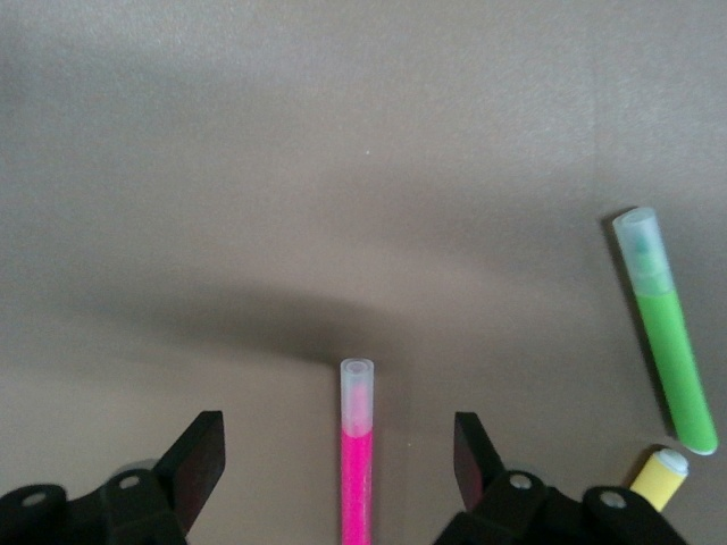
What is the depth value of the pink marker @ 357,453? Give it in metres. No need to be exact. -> Approximately 0.22 metres.
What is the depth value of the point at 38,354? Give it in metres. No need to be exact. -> Approximately 0.21 metres.
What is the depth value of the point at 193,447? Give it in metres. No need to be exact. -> Approximately 0.13 metres.
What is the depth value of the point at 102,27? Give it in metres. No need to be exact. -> Approximately 0.16 metres.
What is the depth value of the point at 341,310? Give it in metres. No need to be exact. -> Approximately 0.20 metres.
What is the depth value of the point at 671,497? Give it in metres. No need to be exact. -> Approximately 0.23 metres.
